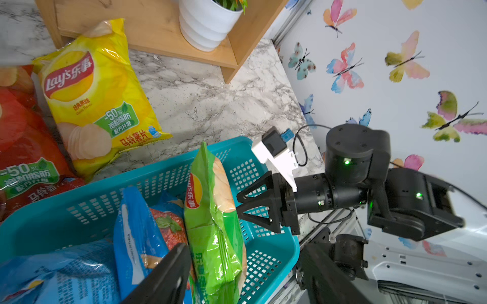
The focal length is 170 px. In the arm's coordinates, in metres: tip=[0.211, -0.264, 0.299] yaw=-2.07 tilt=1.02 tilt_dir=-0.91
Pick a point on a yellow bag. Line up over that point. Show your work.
Yellow bag: pixel (97, 97)
Spot straight below the gripper: (160, 242)
Gap right in the image: about -0.130 m
Gap up in the image: about 0.175 m
Image right, in the arm's axes = (cos(yaw), sin(yaw)) = (cos(-2.07), sin(-2.07)) = (-0.479, -0.878)
Image up, in the arm's axes = (-sin(yaw), cos(yaw)) = (0.878, -0.479)
Move = gap right * image right + gap up * image up = -0.130 * (-0.479, -0.878) + 0.175 * (0.878, -0.479) = (0.216, 0.030) m
New position = tip + move = (0.211, -0.264) + (0.216, 0.030) = (0.427, -0.234) m
Distance to move = sqrt(0.216^2 + 0.030^2) = 0.218 m
Lined up to begin with (within 0.02 m)? 0.218 >= 0.02, so no
